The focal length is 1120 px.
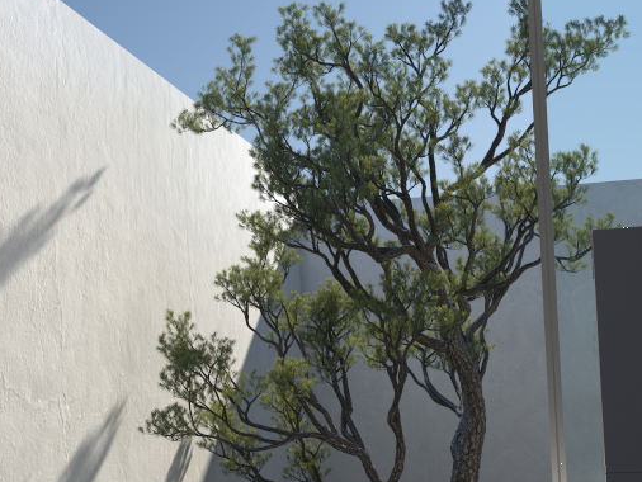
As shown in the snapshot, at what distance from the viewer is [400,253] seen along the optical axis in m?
5.99

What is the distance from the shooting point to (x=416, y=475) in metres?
9.25

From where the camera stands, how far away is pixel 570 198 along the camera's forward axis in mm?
3463

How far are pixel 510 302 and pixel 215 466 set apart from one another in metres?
3.23

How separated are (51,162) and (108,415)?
1301 millimetres

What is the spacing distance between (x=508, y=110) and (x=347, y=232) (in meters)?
1.14

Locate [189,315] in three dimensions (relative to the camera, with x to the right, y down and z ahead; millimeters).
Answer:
(-708, 402, 6063)

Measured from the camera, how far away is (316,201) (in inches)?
226

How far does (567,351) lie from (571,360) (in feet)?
0.10

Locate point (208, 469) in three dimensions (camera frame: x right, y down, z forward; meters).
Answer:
(-0.71, 1.45, 7.04)

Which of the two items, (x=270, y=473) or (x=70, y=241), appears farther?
(x=270, y=473)

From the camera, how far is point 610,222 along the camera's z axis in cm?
342

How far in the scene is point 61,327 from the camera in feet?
17.3

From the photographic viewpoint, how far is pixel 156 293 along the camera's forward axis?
21.2ft

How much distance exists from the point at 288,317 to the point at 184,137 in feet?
4.50

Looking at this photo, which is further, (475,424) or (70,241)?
(475,424)

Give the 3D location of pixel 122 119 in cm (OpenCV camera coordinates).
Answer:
(-107, -65, 620)

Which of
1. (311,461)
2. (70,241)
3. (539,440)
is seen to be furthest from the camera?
(539,440)

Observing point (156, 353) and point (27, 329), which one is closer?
point (27, 329)

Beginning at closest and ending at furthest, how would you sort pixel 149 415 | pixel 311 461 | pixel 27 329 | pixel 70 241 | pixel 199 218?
pixel 27 329 → pixel 70 241 → pixel 149 415 → pixel 311 461 → pixel 199 218

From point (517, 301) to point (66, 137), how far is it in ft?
15.8

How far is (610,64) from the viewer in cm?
349

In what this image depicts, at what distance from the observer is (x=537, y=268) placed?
9256 millimetres
